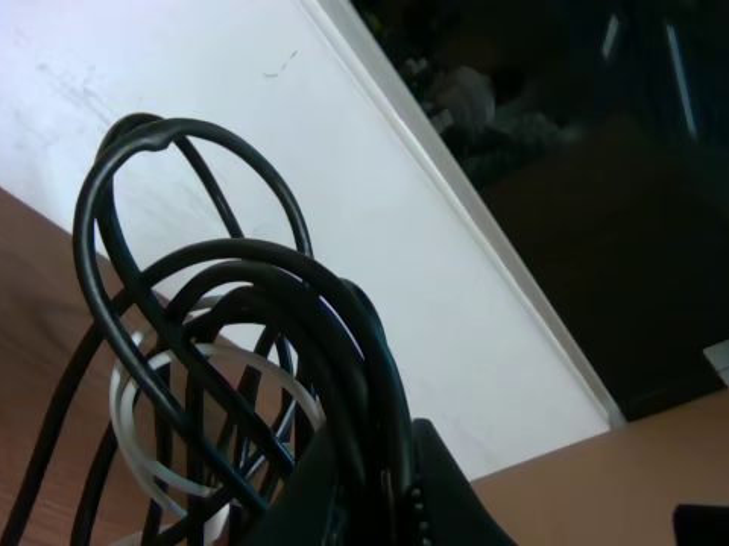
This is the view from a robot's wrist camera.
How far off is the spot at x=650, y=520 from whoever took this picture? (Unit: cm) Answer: roughly 81.1 cm
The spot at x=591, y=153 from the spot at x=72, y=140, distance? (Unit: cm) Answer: roughly 60.9 cm
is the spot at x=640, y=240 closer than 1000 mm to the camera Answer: yes
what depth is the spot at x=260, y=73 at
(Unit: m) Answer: roughly 0.439 m
